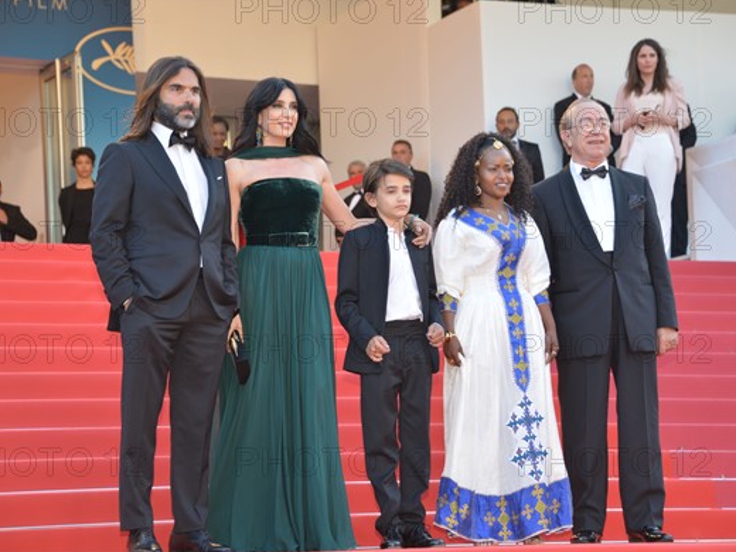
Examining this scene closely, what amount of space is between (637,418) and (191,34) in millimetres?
10907

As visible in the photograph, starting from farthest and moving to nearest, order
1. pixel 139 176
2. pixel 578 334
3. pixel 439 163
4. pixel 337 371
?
pixel 439 163 > pixel 337 371 > pixel 578 334 > pixel 139 176

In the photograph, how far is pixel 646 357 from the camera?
5980 millimetres

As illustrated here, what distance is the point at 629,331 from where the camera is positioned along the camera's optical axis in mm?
5949

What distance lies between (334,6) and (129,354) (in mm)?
12464

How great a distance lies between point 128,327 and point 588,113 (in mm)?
2257

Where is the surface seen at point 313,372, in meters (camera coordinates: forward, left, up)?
(5.56, 0.20, -0.36)

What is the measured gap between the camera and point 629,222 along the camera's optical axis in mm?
6125

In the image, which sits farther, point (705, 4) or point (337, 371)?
point (705, 4)

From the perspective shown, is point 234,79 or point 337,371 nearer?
point 337,371

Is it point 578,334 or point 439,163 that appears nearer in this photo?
point 578,334

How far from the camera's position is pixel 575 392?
5989 millimetres

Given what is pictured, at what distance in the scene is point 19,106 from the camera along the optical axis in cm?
1719

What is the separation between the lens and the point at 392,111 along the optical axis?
1554 cm

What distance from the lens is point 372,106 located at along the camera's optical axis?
15.9 meters

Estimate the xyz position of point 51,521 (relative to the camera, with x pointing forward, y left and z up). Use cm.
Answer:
(651, 139, -108)

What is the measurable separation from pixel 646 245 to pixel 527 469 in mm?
1095

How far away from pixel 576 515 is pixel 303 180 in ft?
5.63

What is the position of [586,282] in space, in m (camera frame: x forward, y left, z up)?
(6.07, -0.90, -0.03)

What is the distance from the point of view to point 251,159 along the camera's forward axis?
5.67 m

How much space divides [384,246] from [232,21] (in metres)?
10.7

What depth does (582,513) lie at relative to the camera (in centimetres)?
586

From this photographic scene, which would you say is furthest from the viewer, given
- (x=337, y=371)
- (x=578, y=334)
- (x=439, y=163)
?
(x=439, y=163)
